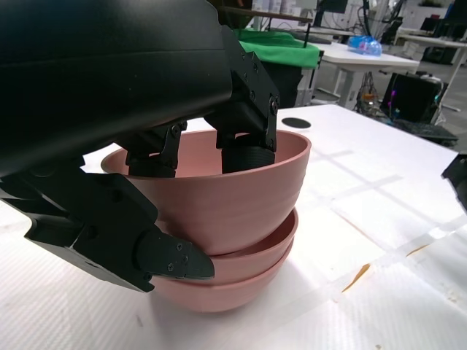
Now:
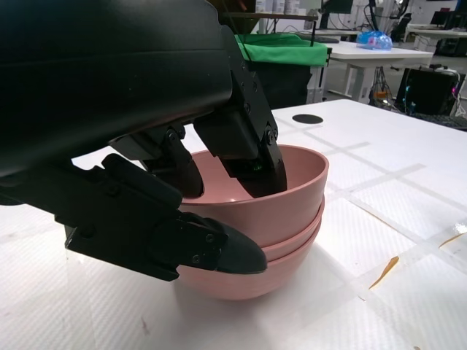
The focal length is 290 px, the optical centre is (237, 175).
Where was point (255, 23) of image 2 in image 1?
[250, 19]
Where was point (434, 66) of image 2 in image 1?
[420, 73]
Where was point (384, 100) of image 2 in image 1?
[371, 103]
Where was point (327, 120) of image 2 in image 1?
[315, 126]
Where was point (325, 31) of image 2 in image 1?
[319, 29]
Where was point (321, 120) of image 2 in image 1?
[309, 125]
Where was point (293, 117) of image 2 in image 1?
[282, 120]
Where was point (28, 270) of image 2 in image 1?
[25, 262]
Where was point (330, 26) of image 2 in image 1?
[323, 24]
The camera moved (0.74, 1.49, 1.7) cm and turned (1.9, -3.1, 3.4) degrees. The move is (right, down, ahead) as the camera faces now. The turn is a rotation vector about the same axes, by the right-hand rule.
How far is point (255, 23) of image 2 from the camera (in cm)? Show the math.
Match in image 1: (250, 19)
Lens distortion: small
Without the rotation = (250, 19) rotated by (-1.9, 3.1, -3.4) degrees = (257, 30)
Parallax in y = 30 − 23 = 7 px, too small to triangulate
Depth ≈ 103.1 cm
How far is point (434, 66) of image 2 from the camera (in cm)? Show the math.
Match in image 1: (420, 73)
Lens distortion: small
Without the rotation = (420, 73) rotated by (-1.9, 3.1, -3.4) degrees = (434, 69)
Parallax in y = 69 − 66 = 3 px, too small to triangulate
Depth ≈ 239.1 cm
